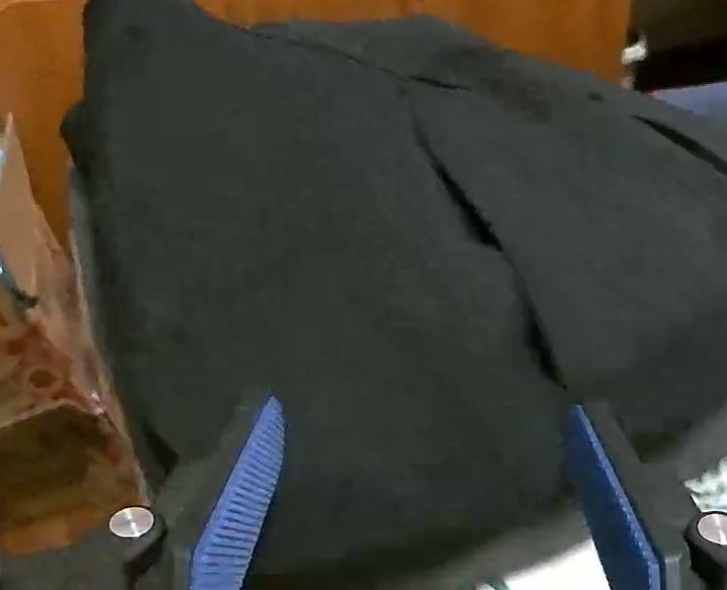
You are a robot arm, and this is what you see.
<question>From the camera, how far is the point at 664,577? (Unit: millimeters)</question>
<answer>Around 67 mm.</answer>
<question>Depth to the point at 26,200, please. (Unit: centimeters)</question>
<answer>64.8 cm from the camera.</answer>
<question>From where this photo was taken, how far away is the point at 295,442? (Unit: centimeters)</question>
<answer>About 15.6 cm from the camera.</answer>
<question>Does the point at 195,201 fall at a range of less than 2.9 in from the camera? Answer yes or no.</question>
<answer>no</answer>
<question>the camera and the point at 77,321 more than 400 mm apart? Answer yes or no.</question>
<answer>yes</answer>
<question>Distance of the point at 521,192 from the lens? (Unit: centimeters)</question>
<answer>Its depth is about 21.2 cm.</answer>
